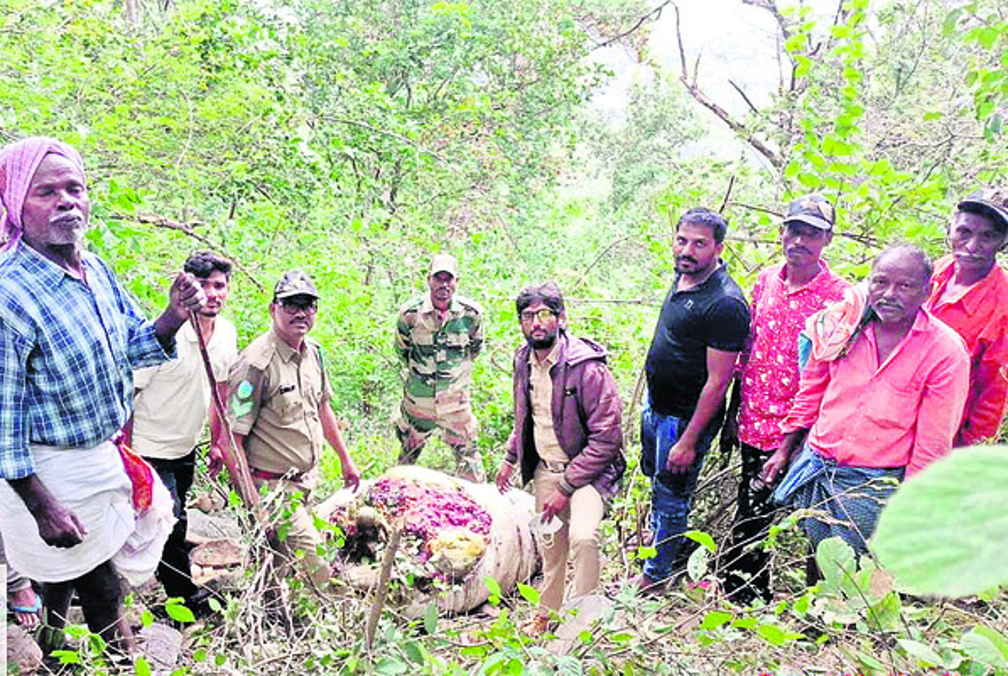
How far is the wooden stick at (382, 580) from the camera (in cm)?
175.7
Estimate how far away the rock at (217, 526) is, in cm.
467.6
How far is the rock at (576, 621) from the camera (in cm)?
297.9
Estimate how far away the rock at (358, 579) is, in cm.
409.8
